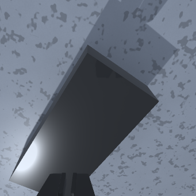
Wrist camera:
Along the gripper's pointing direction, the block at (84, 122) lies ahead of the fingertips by 4.2 cm.
